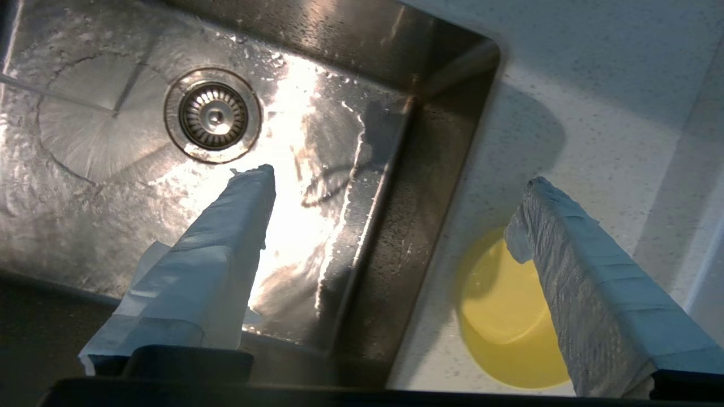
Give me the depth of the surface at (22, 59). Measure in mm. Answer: approximately 422 millimetres
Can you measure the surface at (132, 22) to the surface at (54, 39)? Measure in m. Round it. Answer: approximately 0.09 metres
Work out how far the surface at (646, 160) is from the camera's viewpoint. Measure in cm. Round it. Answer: approximately 30 centimetres
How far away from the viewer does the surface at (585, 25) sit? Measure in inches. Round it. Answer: approximately 11 inches
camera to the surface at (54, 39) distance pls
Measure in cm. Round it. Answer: approximately 42 centimetres
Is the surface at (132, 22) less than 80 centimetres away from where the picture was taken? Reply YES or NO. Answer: YES
